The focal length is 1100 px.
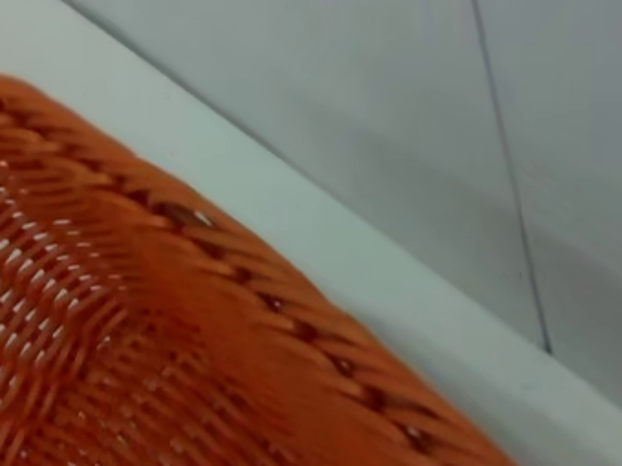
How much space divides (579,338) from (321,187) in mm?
160

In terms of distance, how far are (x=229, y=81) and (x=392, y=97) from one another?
14.7 centimetres

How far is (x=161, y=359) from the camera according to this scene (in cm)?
43.1

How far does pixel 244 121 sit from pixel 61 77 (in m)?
0.132

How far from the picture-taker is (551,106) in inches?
11.43

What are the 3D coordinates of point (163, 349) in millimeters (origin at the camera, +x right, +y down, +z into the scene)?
(-56, 45, 432)

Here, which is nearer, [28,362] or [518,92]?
[518,92]

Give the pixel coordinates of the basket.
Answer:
(275, 335)

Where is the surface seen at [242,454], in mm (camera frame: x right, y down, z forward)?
(-24, 79, 399)

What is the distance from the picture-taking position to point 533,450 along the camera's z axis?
1.229 ft

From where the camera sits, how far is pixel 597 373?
1.220ft

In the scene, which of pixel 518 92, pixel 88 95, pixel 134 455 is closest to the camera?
pixel 518 92

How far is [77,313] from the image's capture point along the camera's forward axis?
430 millimetres

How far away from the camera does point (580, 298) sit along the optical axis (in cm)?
34.8

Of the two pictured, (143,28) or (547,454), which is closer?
(547,454)

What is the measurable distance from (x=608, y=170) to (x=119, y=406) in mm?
220

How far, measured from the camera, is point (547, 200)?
324 mm

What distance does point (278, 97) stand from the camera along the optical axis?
46.1 centimetres
